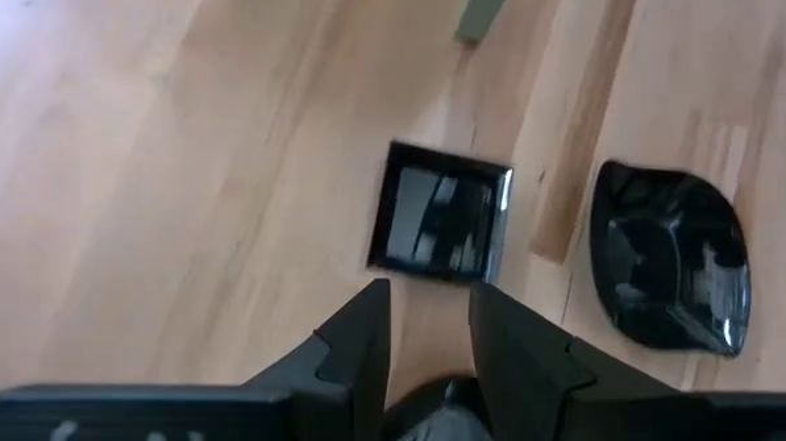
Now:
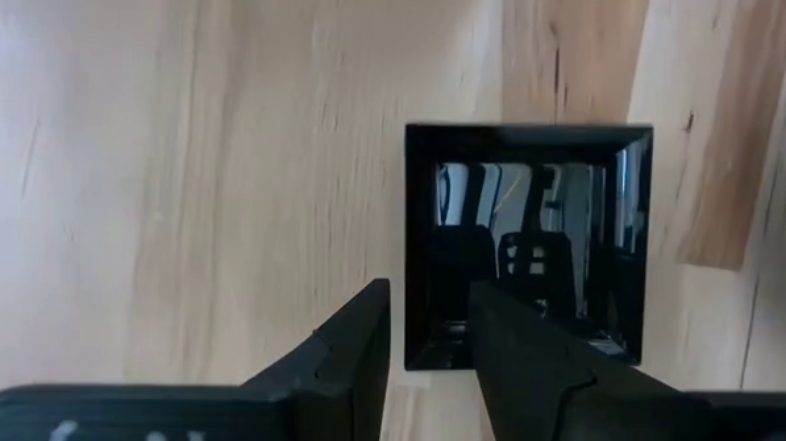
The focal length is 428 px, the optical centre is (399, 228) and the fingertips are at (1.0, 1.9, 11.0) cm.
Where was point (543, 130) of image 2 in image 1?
[461, 159]
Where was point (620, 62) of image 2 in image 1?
[508, 133]
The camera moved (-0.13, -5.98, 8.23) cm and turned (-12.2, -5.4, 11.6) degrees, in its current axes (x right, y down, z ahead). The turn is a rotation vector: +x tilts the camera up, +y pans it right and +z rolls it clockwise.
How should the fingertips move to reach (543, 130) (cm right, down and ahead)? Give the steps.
Match in image 1: (461, 159)
Lens distortion: small
Without the rotation = (461, 159) rotated by (12.2, 5.4, -11.6) degrees = (482, 42)
Disparity in y = 42 - 130 = -88 px
Pixels from centre = 42 - 228 = -186 px
Depth = (focal length * move down - pixels from centre * move ahead) / disparity = (428 * (-5.98) - (-186) * 8.23) / (-88) = (-2559.44 - (-1530.78)) / (-88) = -1028.66 / (-88) = 11.7 cm
Right of the camera = (x - centre x) * depth / focal length = (543 - 399) * 11.7 / 428 = 3.9 cm
Down from the camera = (y - centre y) * depth / focal length = (130 - 228) * 11.7 / 428 = -2.7 cm
Offset = (right, down, depth) - fingertips = (3.9, -2.7, 11.7) - (1.0, 1.9, 11.0) = (2.9, -4.6, 0.7) cm
Between the fingers? no
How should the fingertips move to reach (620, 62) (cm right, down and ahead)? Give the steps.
Match in image 1: (508, 133)
Lens distortion: small
Without the rotation = (508, 133) rotated by (12.2, 5.4, -11.6) degrees = (529, 0)
Disparity in x = 529 - 620 = -91 px
Pixels from centre = 529 - 399 = 130 px
Depth = (focal length * move right - pixels from centre * move ahead) / disparity = (428 * (-0.13) - 130 * 8.23) / (-91) = (-55.64 - 1069.9) / (-91) = -1125.54 / (-91) = 12.4 cm
Right of the camera = (x - centre x) * depth / focal length = (620 - 399) * 12.4 / 428 = 6.4 cm
Down from the camera = (y - centre y) * depth / focal length = (62 - 228) * 12.4 / 428 = -4.8 cm
Offset = (right, down, depth) - fingertips = (6.4, -4.8, 12.4) - (1.0, 1.9, 11.0) = (5.4, -6.7, 1.4) cm
Between the fingers? no
